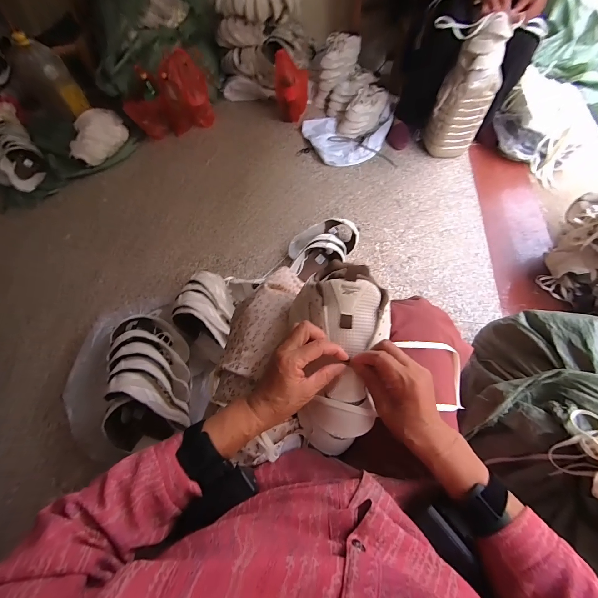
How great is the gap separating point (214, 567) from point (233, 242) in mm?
1007

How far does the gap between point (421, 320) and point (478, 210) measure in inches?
35.72

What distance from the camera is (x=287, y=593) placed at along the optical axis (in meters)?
0.18

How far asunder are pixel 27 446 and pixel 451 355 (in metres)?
1.03

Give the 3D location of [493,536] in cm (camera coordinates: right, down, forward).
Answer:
(18.2, 22.2, 27.2)

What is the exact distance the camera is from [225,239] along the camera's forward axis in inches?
43.29

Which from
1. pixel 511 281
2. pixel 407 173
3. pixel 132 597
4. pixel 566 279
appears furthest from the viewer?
pixel 407 173

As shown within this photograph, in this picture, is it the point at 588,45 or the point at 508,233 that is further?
the point at 588,45

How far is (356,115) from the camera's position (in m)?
1.32

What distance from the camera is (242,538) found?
0.23 meters

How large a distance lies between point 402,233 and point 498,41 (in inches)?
25.43

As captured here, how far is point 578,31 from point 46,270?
2431mm

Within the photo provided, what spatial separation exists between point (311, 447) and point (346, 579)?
218mm

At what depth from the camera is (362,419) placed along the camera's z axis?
0.35 meters

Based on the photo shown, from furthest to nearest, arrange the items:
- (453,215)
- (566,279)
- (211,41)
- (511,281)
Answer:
(211,41), (453,215), (511,281), (566,279)

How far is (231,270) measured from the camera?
40.68 inches

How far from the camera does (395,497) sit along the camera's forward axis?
32.3 centimetres

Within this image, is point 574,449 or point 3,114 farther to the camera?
point 3,114

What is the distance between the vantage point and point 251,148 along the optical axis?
1360mm

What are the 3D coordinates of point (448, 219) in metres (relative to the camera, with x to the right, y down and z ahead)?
(0.564, -0.299, 1.098)

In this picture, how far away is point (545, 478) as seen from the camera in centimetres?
52.7

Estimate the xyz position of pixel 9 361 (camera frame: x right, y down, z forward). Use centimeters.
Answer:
(-83.5, 18.2, 84.0)

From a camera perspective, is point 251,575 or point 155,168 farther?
point 155,168
